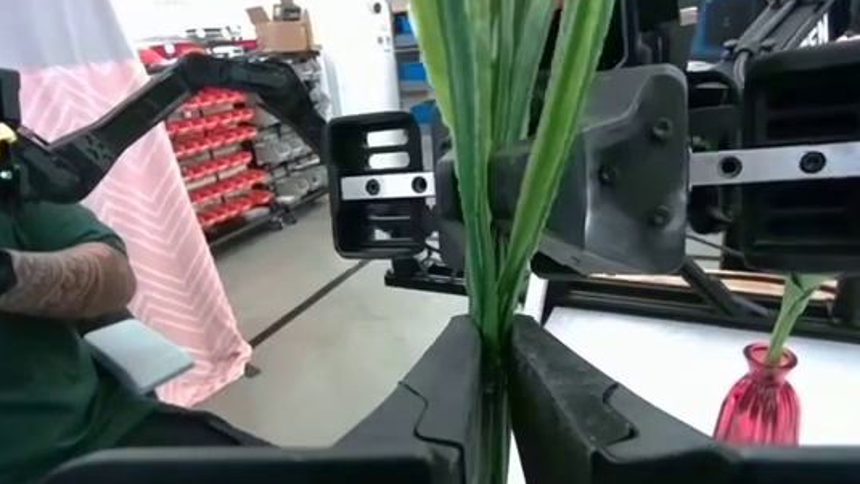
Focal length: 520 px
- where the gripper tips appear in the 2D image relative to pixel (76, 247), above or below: Below
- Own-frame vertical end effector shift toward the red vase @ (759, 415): Down
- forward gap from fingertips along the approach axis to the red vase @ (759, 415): 23 cm
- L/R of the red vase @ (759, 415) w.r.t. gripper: Right
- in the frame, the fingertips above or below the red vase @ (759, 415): Above
